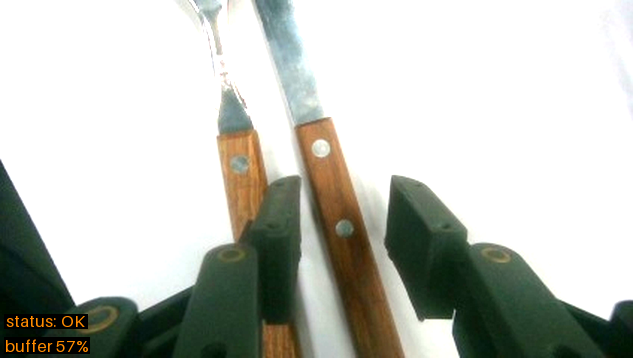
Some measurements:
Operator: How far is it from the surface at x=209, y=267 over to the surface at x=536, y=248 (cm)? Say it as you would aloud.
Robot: Twelve centimetres.
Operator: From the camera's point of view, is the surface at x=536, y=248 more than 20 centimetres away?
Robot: No.
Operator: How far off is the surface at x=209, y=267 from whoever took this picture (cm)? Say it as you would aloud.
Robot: Six centimetres.
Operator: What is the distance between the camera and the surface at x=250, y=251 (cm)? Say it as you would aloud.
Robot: Seven centimetres.
